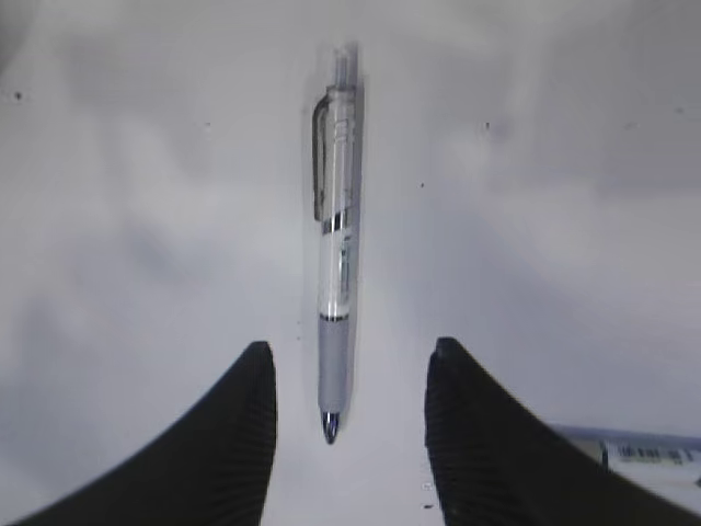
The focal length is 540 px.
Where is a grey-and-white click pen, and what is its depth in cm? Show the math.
Location: (336, 247)
Edge pixels: (327, 441), (340, 47)
Size in the image = √((340 − 327)² + (441 − 47)²) = 394 px
True size ≈ 15.5 cm
Depth = focal length × true size / size in the image = 540 × 15.5 / 394 = 21.2 cm
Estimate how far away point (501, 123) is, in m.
0.189
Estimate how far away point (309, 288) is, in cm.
21.6
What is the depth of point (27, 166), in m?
0.225
